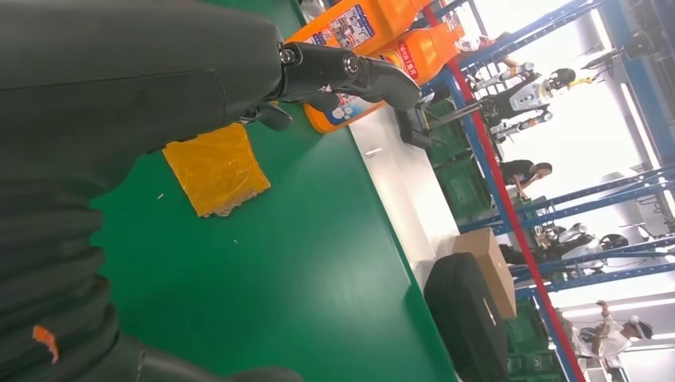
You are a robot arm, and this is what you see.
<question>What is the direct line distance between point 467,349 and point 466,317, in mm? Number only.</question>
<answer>71</answer>
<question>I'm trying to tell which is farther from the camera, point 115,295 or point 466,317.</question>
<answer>point 466,317</answer>
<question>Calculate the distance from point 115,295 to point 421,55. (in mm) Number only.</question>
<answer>478</answer>
